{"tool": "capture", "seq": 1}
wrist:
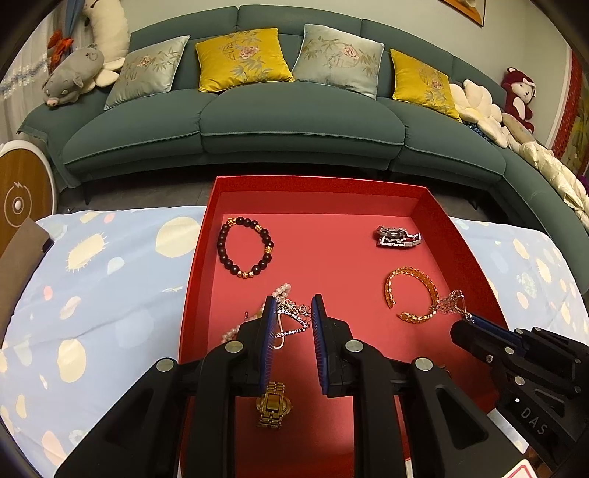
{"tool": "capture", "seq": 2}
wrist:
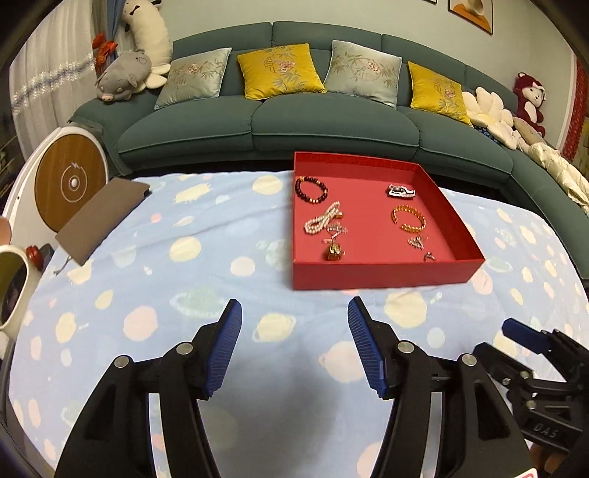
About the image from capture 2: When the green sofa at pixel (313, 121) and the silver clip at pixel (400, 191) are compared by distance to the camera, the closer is the silver clip.
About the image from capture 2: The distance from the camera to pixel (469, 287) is 24.1 cm.
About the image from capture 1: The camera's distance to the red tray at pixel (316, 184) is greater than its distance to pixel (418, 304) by 3.7 cm.
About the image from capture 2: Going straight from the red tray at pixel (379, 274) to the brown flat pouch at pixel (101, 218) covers 45.2 cm.
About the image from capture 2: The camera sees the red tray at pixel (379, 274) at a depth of 22.0 cm.
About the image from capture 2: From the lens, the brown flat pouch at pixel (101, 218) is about 29.9 cm away.
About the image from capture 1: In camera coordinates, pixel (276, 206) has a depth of 23.8 cm.
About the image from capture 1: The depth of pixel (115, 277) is 17.2 cm.
